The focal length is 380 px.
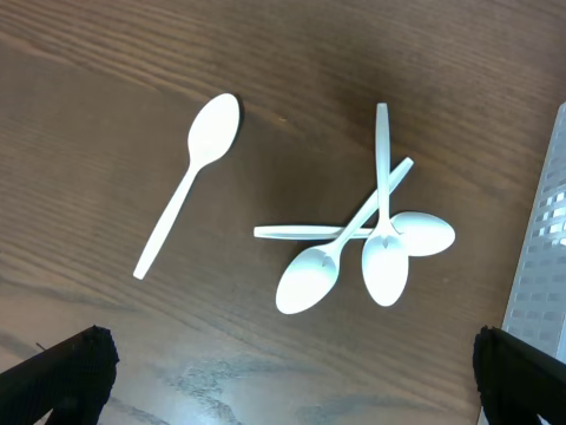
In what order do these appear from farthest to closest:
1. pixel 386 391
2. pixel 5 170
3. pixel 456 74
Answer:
1. pixel 456 74
2. pixel 5 170
3. pixel 386 391

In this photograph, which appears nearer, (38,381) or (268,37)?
(38,381)

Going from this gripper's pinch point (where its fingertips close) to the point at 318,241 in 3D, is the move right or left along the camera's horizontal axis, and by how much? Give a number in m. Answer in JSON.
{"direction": "right", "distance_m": 0.029}

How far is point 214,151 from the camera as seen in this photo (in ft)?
1.060

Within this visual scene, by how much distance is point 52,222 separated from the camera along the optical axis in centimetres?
31.9

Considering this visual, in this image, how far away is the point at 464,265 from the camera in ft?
1.040

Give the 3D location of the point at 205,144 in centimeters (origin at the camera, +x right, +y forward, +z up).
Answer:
(-6.5, 32.4, 5.7)

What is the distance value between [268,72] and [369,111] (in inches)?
3.87

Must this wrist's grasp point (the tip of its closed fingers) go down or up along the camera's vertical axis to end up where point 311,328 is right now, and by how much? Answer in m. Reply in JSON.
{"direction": "down", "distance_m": 0.059}

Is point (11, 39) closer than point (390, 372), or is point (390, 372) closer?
point (390, 372)

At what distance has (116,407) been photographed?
0.293 meters

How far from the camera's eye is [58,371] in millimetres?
75

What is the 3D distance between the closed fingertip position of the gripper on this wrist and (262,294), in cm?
21.8

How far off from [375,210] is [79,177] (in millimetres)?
252

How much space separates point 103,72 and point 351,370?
0.333 meters

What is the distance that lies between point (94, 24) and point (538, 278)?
434 millimetres

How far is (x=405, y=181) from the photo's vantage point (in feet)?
1.082

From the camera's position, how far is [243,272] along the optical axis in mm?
313

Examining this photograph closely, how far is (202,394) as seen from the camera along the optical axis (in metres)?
0.295

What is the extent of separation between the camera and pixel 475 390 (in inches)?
11.74

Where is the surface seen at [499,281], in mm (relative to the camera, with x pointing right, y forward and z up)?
(181, 315, -58)

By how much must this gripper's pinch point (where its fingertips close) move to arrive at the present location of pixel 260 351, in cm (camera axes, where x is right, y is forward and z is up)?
(-1.9, 20.7, -7.5)

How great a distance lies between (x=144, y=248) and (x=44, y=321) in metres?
0.095

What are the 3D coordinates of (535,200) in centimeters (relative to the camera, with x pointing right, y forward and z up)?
(22.0, 32.6, 1.1)

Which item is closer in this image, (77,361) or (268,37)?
(77,361)

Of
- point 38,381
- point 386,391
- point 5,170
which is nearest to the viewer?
point 38,381

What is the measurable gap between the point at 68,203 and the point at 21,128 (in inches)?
3.25
